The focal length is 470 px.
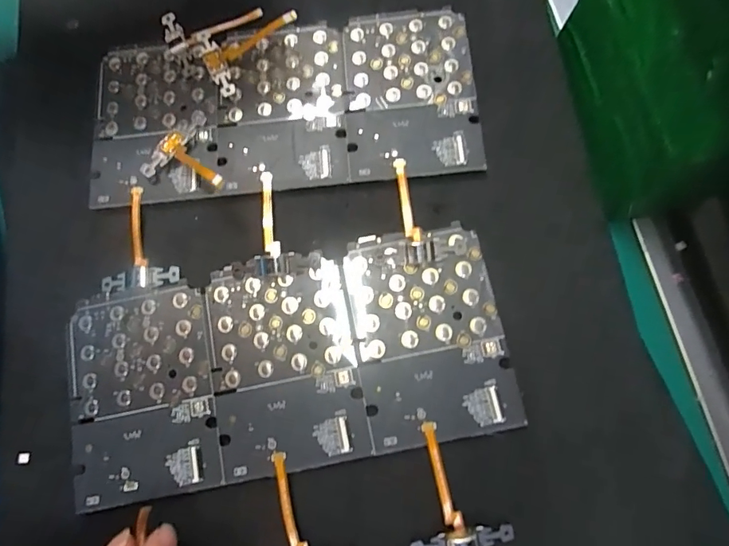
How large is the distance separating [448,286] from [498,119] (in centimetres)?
8.2

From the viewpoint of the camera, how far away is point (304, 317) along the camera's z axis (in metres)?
0.180

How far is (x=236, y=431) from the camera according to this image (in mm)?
172

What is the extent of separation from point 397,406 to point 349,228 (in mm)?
72

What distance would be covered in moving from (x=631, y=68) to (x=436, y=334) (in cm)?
12.1

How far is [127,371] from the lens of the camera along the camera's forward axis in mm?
179

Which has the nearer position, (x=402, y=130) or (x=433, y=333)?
(x=433, y=333)

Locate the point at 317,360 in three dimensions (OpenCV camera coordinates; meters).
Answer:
(-0.018, 0.033, 0.177)

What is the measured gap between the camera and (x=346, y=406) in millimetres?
172

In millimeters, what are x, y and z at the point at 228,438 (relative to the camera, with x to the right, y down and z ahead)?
(-51, 62, 172)

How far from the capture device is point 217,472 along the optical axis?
16.9 centimetres

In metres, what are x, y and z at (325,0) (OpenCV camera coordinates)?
(-0.018, -0.126, 0.218)

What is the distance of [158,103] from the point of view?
0.679 ft

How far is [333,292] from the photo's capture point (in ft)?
0.600

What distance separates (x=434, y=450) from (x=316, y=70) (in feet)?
0.538

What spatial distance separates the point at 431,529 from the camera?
162mm

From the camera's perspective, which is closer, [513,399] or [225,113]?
[513,399]

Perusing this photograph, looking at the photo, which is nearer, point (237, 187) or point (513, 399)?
point (513, 399)

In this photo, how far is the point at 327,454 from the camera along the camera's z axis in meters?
0.169

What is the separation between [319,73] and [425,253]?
0.311 feet

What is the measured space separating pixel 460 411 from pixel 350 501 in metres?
0.051
